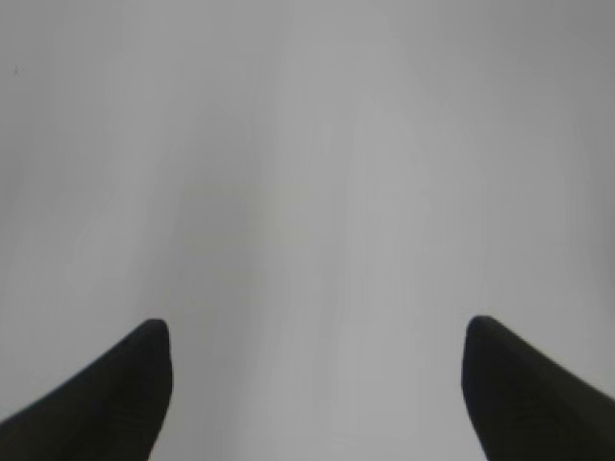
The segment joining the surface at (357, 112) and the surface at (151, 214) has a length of 16.2 cm.
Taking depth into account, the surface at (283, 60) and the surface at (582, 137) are 22.7 cm apart.
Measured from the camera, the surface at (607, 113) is 35.6 cm away.
